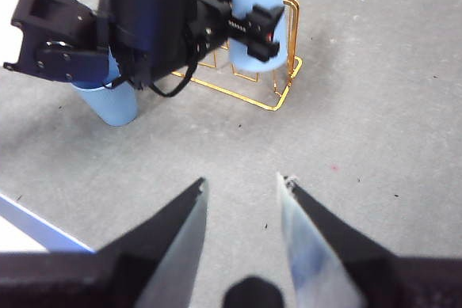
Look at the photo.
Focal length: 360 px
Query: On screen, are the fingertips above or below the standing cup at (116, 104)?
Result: below
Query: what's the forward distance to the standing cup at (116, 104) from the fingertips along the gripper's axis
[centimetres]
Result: approx. 38.5 centimetres
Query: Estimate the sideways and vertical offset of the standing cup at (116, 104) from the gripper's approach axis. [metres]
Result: left: 0.191 metres / down: 0.099 metres
